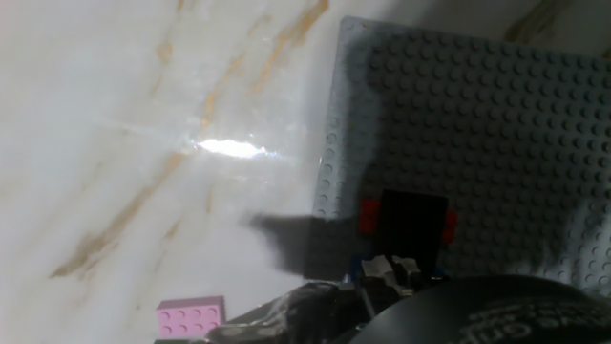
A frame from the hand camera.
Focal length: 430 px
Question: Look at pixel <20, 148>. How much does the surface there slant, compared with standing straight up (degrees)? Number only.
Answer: 90

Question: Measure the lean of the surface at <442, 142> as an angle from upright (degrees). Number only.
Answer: 88

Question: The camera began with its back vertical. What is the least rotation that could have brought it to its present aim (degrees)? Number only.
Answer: 81

